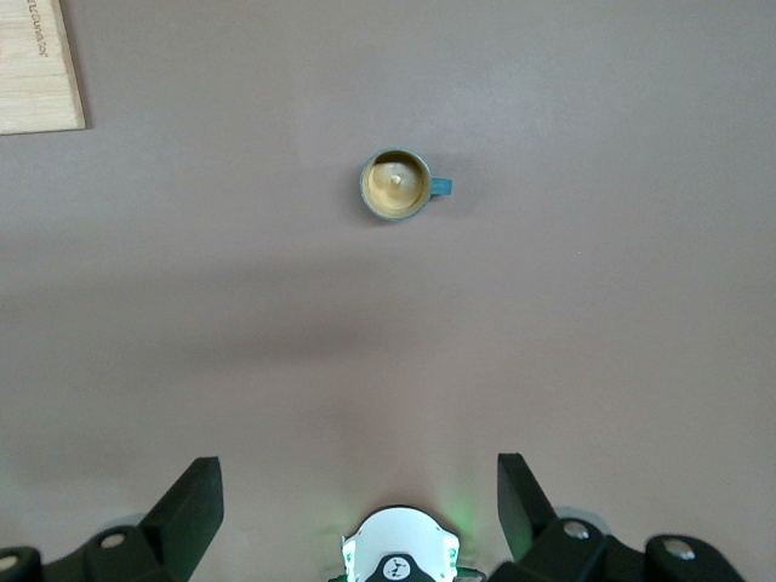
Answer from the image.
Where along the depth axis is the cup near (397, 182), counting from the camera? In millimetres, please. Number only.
617

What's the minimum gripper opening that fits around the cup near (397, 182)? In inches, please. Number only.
3.6

